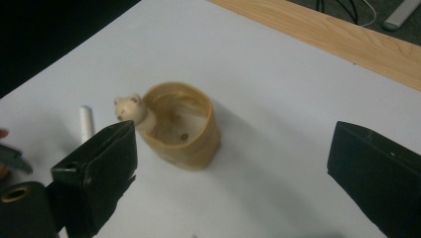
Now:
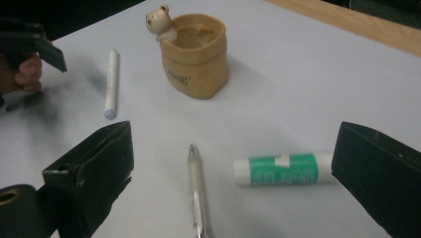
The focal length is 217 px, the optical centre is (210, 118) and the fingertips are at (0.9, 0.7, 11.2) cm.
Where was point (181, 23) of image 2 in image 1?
[157, 93]
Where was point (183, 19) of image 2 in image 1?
[159, 89]
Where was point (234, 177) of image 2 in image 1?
out of view
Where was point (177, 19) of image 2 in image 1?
[152, 91]
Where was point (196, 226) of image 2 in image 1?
out of view
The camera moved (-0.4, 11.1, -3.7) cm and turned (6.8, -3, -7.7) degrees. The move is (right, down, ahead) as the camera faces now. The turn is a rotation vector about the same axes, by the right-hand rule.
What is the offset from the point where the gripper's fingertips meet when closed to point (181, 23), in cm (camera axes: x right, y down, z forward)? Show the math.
Match in image 1: (157, 93)
Lens distortion: small
With the camera's turn undone = (157, 93) rotated by (-6.8, 3, 7.7) degrees = (171, 113)
Shift in y = 113 - 23 = 90 px
Pixels from centre = 113 - 118 = -5 px
Depth = (focal length · move down - pixels from centre · move ahead) / shift = (217 · 11.1 - (-5) · (-3.7)) / 90 = (2408.7 - 18.5) / 90 = 2390.2 / 90 = 26.6 cm
Right of the camera ≈ -3.6 cm
Down from the camera ≈ -11.8 cm
From the fingertips = (right, down, depth) - fingertips = (-3.6, -11.8, 26.6) - (0.9, 0.7, 11.2) = (-4.5, -12.5, 15.4) cm
If I closed now, would that point be between the fingertips? no
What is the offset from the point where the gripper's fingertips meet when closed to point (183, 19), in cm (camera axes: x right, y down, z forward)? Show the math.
Match in image 1: (159, 89)
Lens distortion: small
With the camera's turn undone = (159, 89) rotated by (-6.8, 3, 7.7) degrees = (174, 109)
Shift in y = 109 - 19 = 90 px
Pixels from centre = 109 - 118 = -9 px
Depth = (focal length · move down - pixels from centre · move ahead) / shift = (217 · 11.1 - (-9) · (-3.7)) / 90 = (2408.7 - 33.3) / 90 = 2375.4 / 90 = 26.4 cm
Right of the camera ≈ -3.3 cm
Down from the camera ≈ -12.2 cm
From the fingertips = (right, down, depth) - fingertips = (-3.3, -12.2, 26.4) - (0.9, 0.7, 11.2) = (-4.2, -12.9, 15.2) cm
If I closed now, would that point be between the fingertips? no
